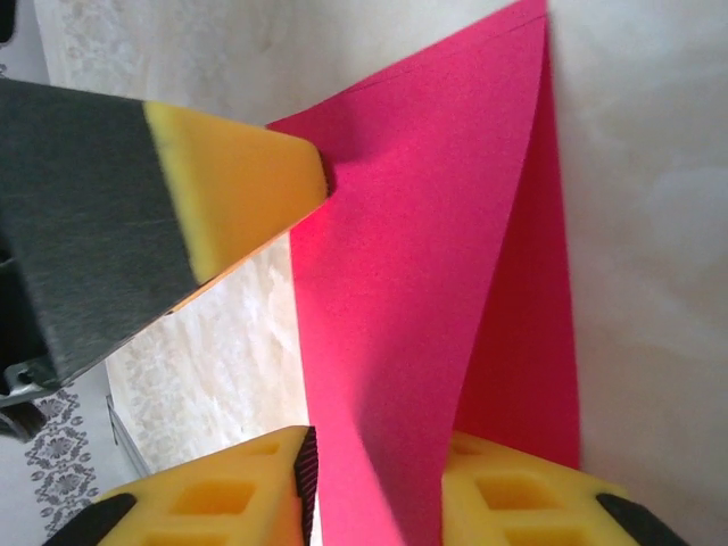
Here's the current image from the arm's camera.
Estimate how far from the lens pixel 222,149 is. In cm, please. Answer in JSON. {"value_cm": 8.7}
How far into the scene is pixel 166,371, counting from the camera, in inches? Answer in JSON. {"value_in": 13.2}
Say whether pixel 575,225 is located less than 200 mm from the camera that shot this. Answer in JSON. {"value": true}
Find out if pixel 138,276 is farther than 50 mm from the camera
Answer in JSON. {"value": true}
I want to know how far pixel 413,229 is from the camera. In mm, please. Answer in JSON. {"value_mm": 106}
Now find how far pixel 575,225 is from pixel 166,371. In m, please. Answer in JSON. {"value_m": 0.325}
